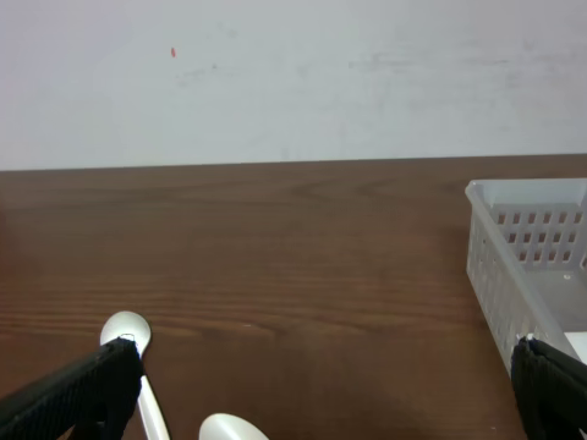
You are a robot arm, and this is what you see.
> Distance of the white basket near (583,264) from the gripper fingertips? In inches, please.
About 14.0 in.
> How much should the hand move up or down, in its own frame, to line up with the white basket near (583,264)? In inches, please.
4.8 in down.
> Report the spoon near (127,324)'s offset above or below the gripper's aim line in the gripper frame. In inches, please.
6.0 in down.
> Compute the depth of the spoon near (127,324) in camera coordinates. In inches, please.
About 13.0 in.
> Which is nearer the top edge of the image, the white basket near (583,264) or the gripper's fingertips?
The white basket near (583,264).
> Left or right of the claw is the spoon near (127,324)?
Left.
